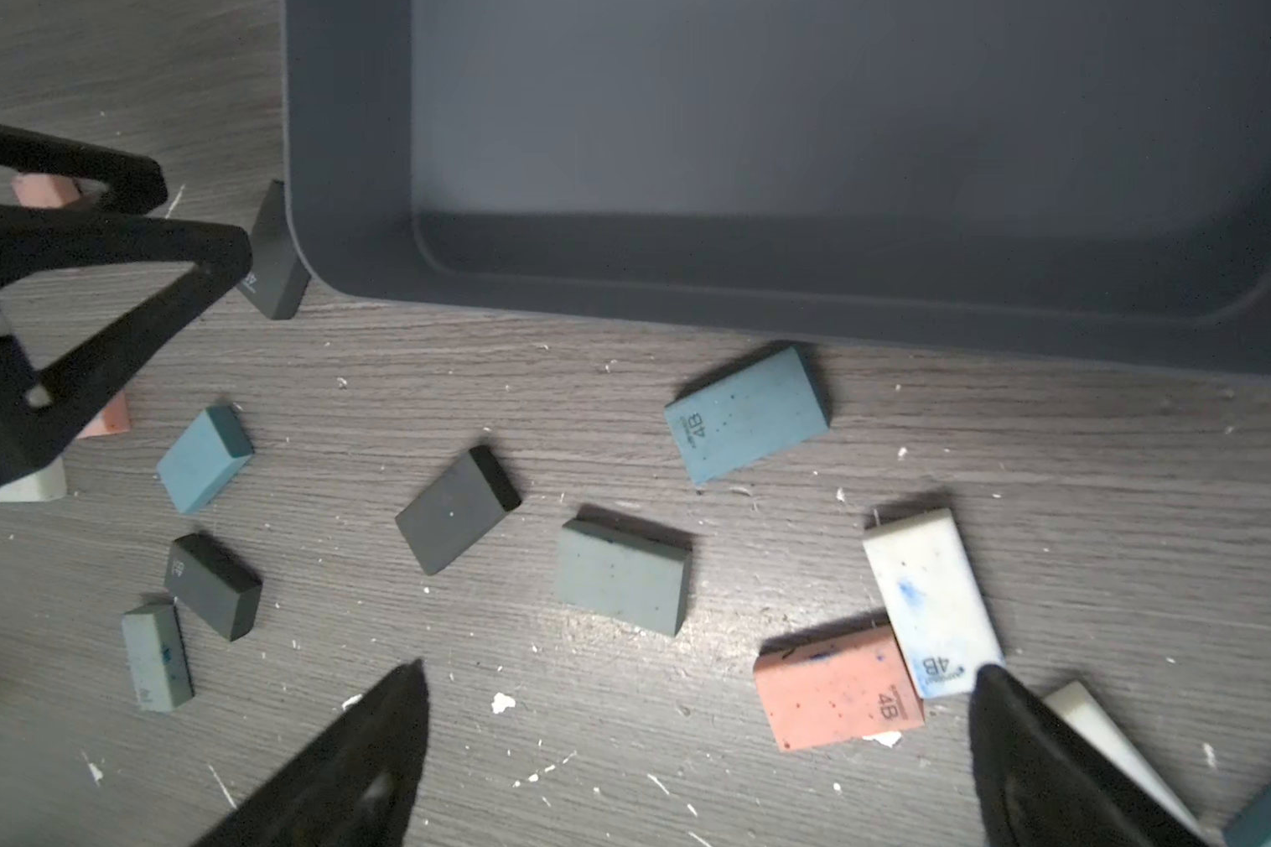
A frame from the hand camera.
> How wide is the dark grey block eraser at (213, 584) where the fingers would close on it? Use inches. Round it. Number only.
1
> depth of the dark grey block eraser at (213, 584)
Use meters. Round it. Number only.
0.25
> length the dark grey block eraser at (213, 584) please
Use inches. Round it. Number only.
2
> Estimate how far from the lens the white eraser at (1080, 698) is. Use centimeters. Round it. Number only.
15
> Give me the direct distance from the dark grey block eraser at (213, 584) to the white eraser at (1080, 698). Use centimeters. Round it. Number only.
33
